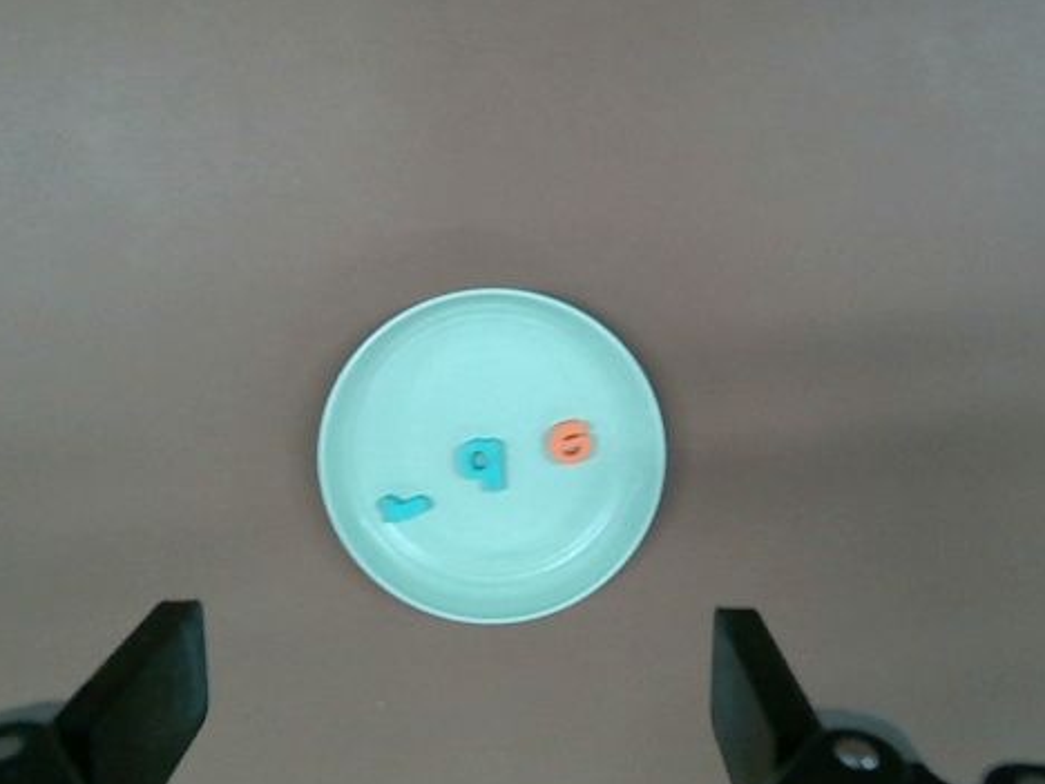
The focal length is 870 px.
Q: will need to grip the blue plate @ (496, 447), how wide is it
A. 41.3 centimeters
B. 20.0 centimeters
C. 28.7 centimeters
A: B.
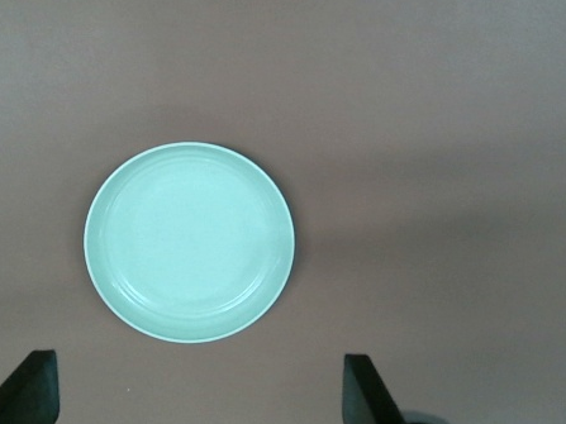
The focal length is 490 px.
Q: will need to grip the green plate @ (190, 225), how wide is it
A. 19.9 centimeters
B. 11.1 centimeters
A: A.
